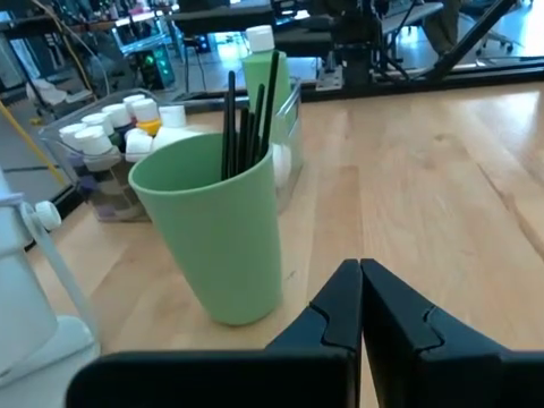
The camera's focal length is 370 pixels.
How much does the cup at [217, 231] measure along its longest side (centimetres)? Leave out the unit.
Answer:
13.8
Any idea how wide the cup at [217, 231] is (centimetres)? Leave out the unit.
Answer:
7.6
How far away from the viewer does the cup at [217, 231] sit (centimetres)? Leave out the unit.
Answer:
21.7
